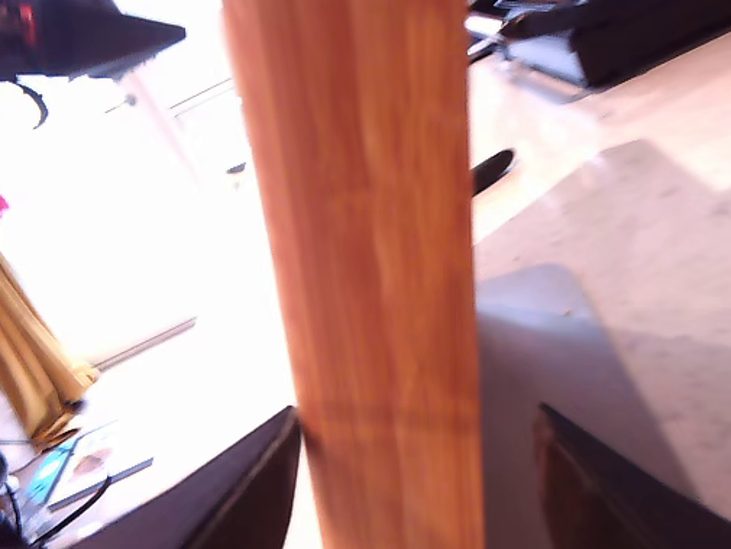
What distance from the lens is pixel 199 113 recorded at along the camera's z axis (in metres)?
2.865

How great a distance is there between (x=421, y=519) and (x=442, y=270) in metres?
0.054

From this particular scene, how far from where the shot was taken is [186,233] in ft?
9.852

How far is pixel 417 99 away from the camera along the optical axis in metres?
0.094

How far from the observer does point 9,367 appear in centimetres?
261.1

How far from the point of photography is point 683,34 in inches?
24.19

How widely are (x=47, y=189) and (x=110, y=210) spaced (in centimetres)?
25.2

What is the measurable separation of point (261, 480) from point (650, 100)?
0.544 metres

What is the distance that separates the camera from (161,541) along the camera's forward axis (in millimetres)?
83

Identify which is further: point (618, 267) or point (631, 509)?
point (618, 267)

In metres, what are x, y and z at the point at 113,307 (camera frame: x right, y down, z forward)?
(-1.140, 0.153, 3.077)

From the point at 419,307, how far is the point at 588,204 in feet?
1.183

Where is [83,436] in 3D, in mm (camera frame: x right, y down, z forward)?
(-1052, 609, 2536)

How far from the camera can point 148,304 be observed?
3099 mm

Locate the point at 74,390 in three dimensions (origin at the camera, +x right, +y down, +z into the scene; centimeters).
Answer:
(-121.5, 48.7, 284.6)

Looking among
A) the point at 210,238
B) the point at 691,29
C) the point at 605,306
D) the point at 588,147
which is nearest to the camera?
the point at 605,306

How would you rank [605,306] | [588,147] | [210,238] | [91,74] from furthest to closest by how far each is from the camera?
1. [210,238]
2. [588,147]
3. [91,74]
4. [605,306]

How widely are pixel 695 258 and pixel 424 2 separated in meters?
0.294

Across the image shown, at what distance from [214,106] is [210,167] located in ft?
0.855

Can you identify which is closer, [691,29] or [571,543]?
[571,543]

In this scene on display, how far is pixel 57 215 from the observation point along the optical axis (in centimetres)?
287.8

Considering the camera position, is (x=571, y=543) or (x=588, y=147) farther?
(x=588, y=147)

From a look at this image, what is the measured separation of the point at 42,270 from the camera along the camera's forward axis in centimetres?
295.5
